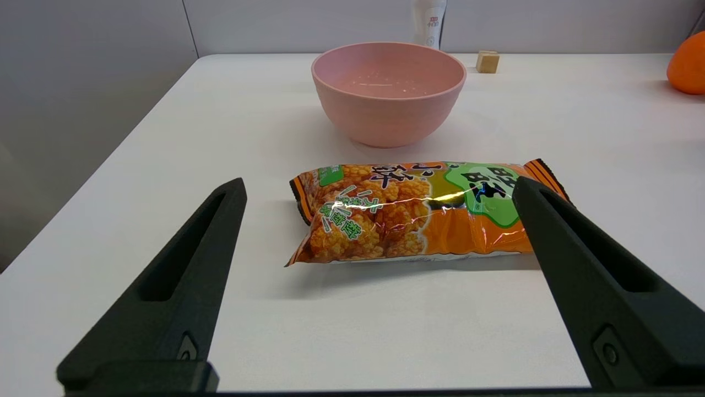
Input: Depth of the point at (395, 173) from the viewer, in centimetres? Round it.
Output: 26 centimetres
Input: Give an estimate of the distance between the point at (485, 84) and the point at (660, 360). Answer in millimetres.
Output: 491 millimetres
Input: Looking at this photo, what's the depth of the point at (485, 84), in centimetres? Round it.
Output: 50 centimetres
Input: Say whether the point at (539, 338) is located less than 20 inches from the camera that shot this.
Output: yes
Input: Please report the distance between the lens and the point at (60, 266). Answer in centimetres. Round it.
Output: 25 centimetres
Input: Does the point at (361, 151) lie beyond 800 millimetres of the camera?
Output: no
